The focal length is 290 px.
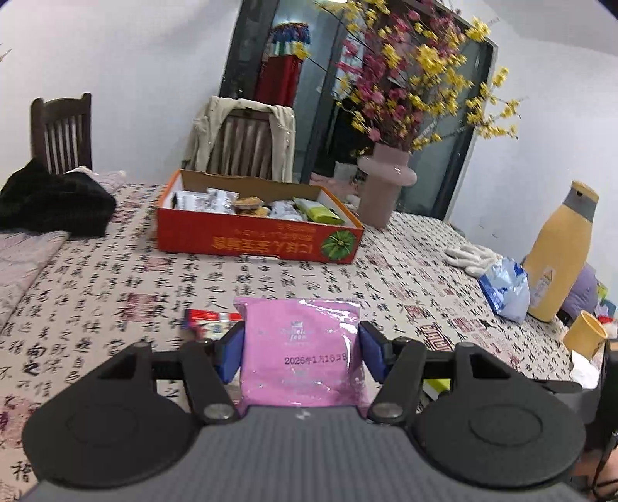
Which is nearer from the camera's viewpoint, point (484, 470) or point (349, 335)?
point (484, 470)

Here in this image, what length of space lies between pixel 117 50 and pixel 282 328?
1945 mm

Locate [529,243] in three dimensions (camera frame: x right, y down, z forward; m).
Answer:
(2.030, -0.113, 2.027)

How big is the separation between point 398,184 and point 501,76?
43.7 cm

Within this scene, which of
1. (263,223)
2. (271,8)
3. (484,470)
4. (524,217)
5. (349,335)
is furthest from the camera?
(524,217)

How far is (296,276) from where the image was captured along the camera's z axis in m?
0.423

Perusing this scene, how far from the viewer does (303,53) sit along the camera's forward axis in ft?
1.754

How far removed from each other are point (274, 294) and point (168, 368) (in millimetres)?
291

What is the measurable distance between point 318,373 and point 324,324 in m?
0.026

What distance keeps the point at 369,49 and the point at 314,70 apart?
5.558 ft

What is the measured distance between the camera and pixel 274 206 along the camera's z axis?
1.902ft

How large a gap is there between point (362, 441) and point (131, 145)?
77.82 inches

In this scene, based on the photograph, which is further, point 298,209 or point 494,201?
point 494,201

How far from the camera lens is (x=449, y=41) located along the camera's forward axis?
480 mm

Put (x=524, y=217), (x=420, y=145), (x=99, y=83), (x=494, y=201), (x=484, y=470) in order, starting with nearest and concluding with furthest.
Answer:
(x=484, y=470) → (x=420, y=145) → (x=99, y=83) → (x=524, y=217) → (x=494, y=201)

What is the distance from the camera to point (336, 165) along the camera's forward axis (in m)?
3.729

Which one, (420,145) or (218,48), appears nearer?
(420,145)

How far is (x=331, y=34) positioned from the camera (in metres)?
1.725

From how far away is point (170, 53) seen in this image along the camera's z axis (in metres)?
1.323

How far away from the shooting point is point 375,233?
25.84 inches

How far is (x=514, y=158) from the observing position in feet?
6.820

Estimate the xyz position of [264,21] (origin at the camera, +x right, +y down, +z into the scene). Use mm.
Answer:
(-270, -1576, 1447)

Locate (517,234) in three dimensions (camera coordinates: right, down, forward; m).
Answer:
(1.975, -0.203, 2.151)
